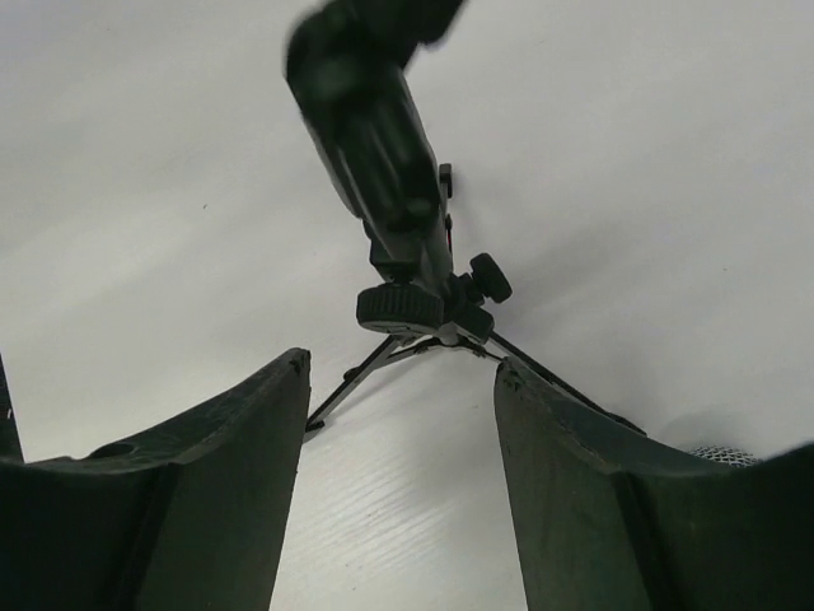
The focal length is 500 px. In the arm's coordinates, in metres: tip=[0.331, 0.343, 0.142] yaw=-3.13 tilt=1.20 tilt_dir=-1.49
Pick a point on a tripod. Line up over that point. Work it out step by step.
Tripod: pixel (397, 308)
Where the gripper would land: (399, 365)
Gap right in the picture ≈ 0.005 m
Gap up in the picture ≈ 0.007 m
Picture right, in the arm's axes = (cos(yaw), sin(yaw)) = (cos(-3.13), sin(-3.13)) = (-1.000, -0.012)
Picture up, in the arm's axes = (-sin(yaw), cos(yaw)) = (0.012, -1.000)
Move = gap right × picture right + gap up × picture up = 0.005 × (-1.000, -0.012) + 0.007 × (0.012, -1.000) = (-0.005, -0.007) m
New position = tip + move = (0.331, 0.343) + (-0.005, -0.007) = (0.326, 0.336) m
Distance to move = √((-0.005)² + (-0.007)²) = 0.009 m
Already lined up (within 0.02 m)? 0.009 < 0.02, so yes
